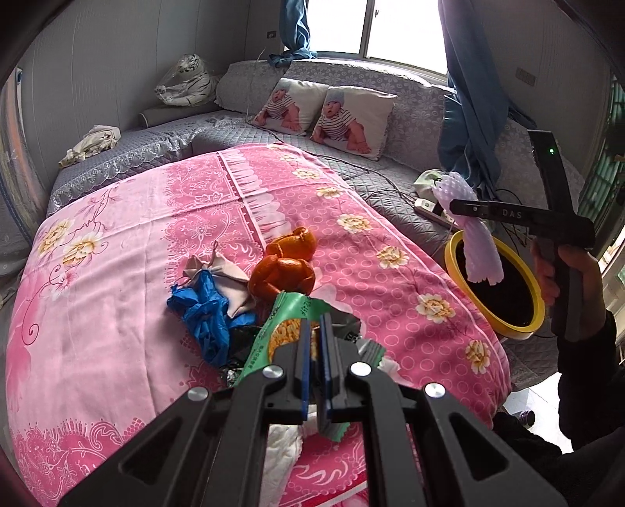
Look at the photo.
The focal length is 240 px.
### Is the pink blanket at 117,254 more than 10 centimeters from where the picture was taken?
yes

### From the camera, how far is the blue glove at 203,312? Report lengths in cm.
20.2 centimeters

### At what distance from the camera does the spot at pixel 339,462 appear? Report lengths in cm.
13.4 centimeters

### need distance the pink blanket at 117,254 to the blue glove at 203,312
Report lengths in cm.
20.9 centimeters

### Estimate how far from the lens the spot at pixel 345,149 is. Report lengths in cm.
104.6 centimeters

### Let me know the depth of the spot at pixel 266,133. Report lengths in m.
1.124 meters

